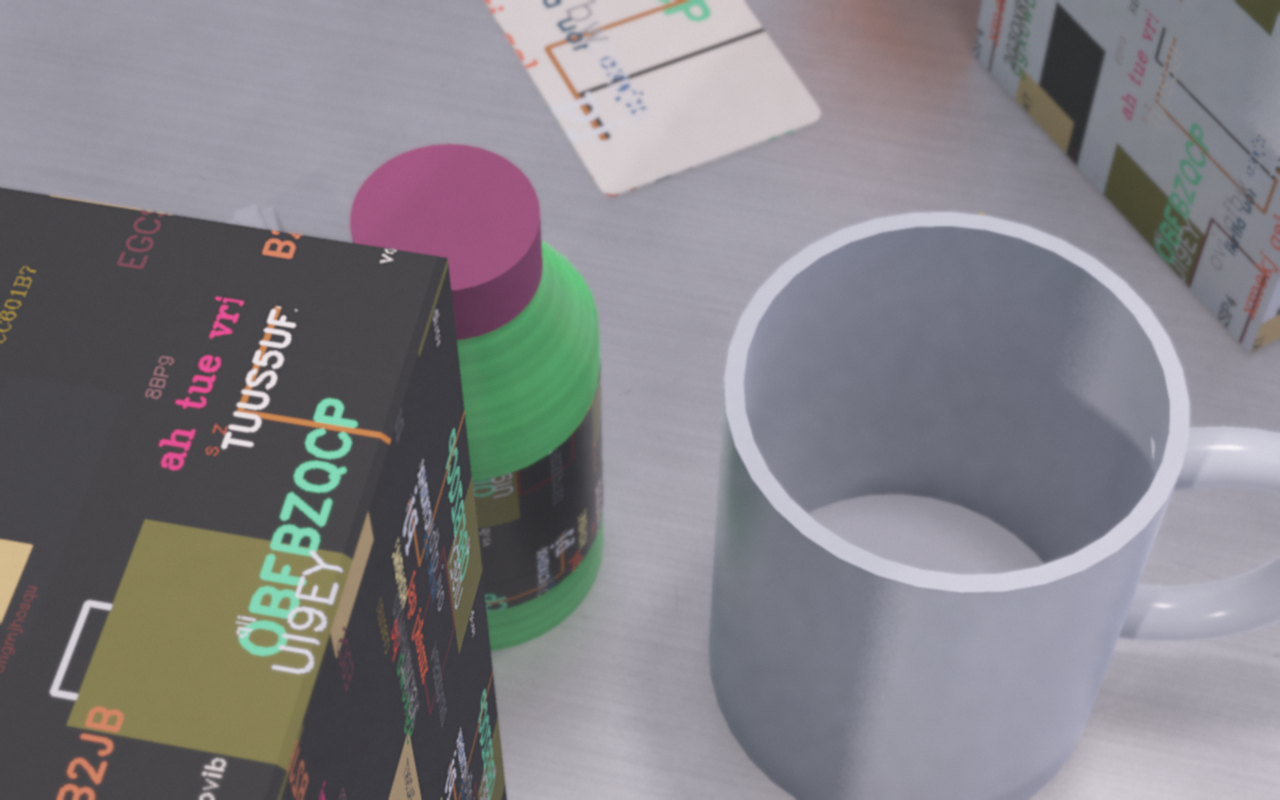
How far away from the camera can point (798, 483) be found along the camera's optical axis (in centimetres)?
41.9

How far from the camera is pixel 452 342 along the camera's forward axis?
0.22 meters

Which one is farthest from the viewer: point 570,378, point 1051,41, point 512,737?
point 1051,41

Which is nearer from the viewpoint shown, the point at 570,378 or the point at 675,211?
the point at 570,378

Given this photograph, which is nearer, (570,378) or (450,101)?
(570,378)

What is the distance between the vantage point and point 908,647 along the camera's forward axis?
0.34m

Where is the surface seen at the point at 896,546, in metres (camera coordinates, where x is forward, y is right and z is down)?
(0.427, 0.049, 0.028)

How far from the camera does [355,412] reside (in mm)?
197

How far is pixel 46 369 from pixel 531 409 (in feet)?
0.55

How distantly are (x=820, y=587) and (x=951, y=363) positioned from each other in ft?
0.24

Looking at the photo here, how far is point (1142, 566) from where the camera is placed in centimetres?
35.3

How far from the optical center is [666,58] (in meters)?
0.50

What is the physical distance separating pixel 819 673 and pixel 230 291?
0.18 meters

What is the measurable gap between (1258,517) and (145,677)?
300 millimetres

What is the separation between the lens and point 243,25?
20.10 inches

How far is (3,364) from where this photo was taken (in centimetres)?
20.0

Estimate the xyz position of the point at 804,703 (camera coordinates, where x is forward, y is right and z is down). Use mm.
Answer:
(371, 27, 51)

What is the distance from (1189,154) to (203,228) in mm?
282

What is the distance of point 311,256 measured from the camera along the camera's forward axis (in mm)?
207

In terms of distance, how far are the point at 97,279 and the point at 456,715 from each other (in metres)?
0.07

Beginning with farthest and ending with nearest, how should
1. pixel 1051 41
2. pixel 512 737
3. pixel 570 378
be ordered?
pixel 1051 41 > pixel 512 737 > pixel 570 378

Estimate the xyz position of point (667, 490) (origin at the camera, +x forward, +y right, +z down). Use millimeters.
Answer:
(439, 5, 18)

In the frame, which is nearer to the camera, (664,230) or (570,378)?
(570,378)
